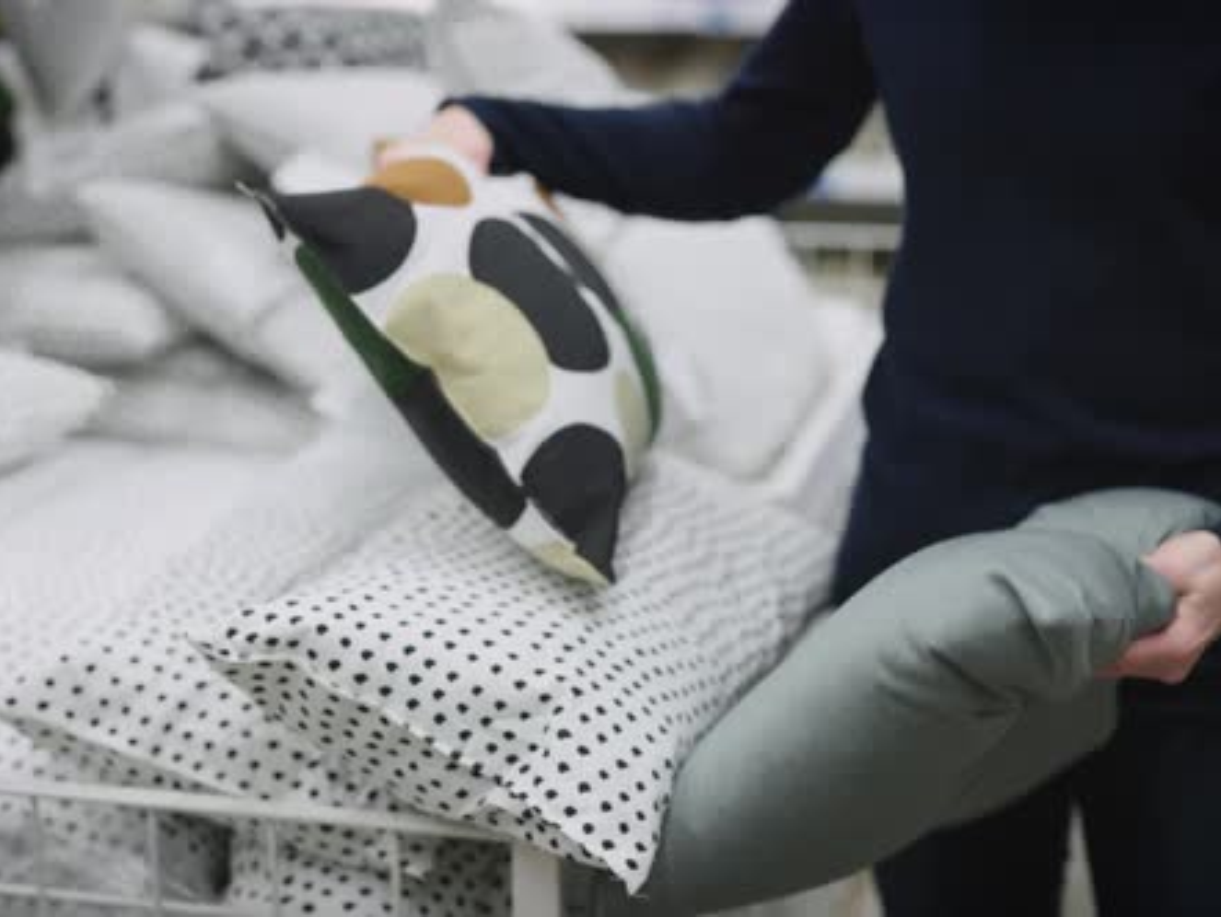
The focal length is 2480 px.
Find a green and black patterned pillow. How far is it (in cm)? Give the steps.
Position in the image: (487, 346)
Endpoints: (366, 186), (614, 573)
Size in pixels = √((614 - 366)² + (573 - 186)²) = 460 px
True size ≈ 37.0 cm
Depth = focal length · true size / size in pixels = 2480 · 37.0 / 460 = 199.5 cm
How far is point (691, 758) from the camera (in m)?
1.874
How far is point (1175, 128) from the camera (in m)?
1.856
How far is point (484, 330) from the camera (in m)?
1.982
